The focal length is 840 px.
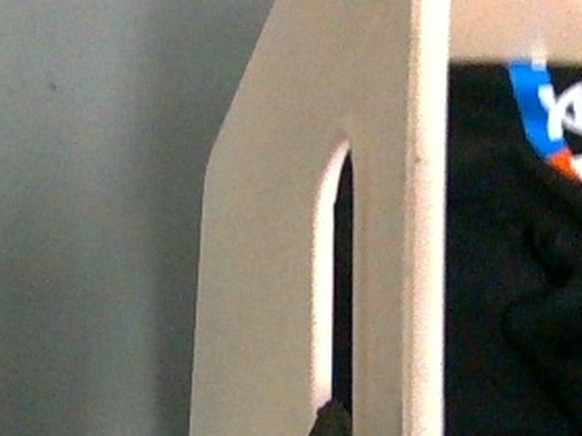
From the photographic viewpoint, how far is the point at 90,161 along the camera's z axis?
38.8cm

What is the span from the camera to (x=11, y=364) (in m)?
0.35

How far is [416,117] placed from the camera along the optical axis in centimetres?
7.4

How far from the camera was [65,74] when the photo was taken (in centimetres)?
39.8

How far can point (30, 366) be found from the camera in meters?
0.35

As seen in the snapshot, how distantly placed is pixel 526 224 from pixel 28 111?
0.760 feet

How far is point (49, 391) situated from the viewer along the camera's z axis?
350 mm

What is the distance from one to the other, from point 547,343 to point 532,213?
4.7 centimetres

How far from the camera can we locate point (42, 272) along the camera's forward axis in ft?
1.20

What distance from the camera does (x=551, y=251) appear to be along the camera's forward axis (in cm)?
28.8

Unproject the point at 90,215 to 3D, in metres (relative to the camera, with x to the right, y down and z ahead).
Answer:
(-0.091, -0.001, 0.379)

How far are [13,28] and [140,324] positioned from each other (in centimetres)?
15.6

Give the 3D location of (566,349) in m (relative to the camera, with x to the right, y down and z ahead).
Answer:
(0.090, 0.043, 0.273)

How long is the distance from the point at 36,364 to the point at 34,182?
8.4cm

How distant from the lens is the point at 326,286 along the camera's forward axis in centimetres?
12.2

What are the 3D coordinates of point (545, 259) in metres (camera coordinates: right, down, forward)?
(0.088, 0.015, 0.289)

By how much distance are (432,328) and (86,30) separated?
36.8 centimetres
